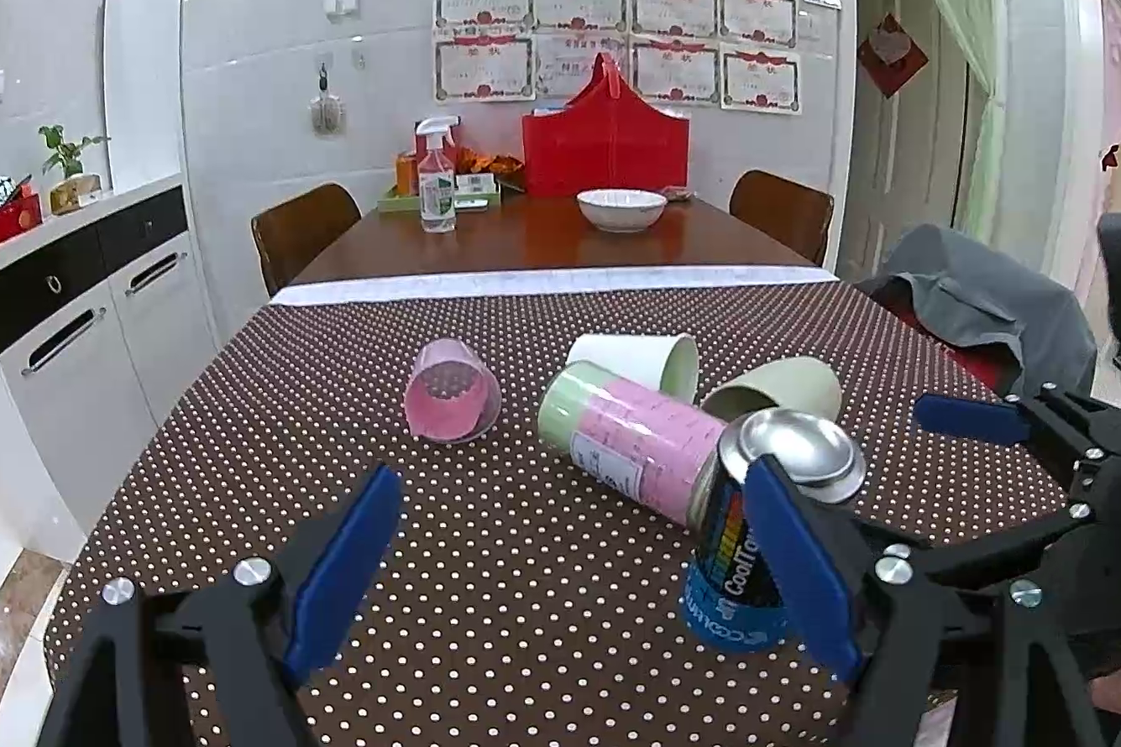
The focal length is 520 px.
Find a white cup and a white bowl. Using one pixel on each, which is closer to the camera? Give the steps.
White cup: pixel (665, 363), depth ≈ 36.1 cm
White bowl: pixel (614, 211), depth ≈ 90.9 cm
Comparison: 36.1 < 90.9
Answer: white cup
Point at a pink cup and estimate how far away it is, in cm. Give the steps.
Position in the image: (450, 401)
Edges: (439, 441), (470, 347)
Size in the image = √((470 - 439)² + (441 - 347)²) = 99 px
Actual size ≈ 7.5 cm
Depth = focal length · actual size / size in the image = 520 · 7.5 / 99 = 39.4 cm
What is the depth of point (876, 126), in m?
2.097
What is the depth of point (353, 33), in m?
1.194
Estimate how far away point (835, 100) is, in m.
1.438
